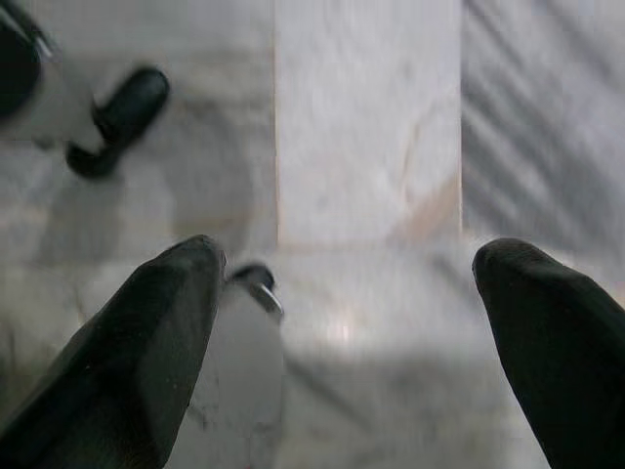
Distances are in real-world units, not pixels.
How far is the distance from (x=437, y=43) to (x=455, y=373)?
1.726 ft

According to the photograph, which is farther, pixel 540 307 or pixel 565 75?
pixel 565 75

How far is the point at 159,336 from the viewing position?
0.207ft

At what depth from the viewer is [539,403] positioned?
2.94 inches

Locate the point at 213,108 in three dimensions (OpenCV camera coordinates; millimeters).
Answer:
(-151, -185, 597)

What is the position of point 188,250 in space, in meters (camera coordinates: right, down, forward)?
(-0.027, 0.004, 0.087)

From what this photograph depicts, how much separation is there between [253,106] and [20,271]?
43.0 cm

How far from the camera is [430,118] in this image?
2.029ft

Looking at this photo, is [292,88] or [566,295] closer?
[566,295]

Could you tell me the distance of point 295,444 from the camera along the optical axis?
63.2 centimetres

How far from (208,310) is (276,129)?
0.543m

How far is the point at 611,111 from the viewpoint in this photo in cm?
64.1

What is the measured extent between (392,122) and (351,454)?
0.537 m

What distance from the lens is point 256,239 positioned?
2.005 ft

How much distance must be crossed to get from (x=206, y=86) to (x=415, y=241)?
40.0 cm

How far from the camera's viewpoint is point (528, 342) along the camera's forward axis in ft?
0.254

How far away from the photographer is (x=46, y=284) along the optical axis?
0.601 m

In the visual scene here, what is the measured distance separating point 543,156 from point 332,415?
1.764 feet

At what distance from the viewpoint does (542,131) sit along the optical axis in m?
0.634

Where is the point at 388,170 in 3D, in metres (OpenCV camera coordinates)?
(0.117, -0.095, 0.618)
